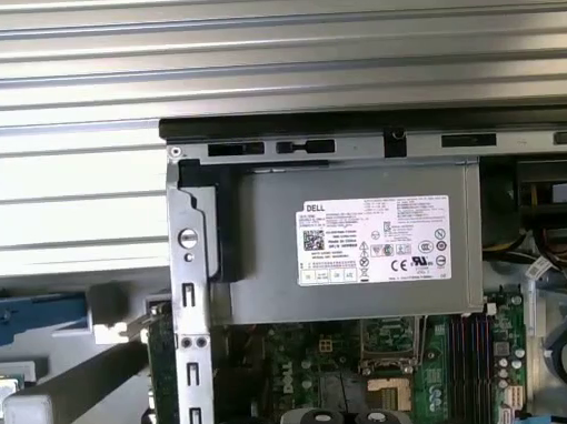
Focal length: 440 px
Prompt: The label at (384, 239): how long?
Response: It's 77 millimeters long.

